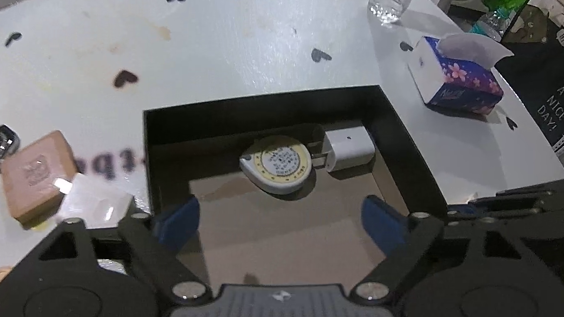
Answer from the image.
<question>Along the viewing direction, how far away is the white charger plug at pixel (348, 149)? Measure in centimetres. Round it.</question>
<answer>That's 27 cm.</answer>
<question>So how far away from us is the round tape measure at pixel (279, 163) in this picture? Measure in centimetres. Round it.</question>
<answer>Looks like 26 cm.</answer>
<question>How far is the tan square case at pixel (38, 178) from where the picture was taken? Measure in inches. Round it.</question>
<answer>About 8 in.</answer>
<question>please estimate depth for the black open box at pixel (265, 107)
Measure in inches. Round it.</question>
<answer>Roughly 10 in from the viewpoint.</answer>
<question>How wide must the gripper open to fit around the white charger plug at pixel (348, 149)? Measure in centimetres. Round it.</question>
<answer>Best guess: 5 cm.</answer>
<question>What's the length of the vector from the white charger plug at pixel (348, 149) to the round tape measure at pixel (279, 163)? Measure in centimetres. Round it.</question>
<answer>About 6 cm apart.</answer>
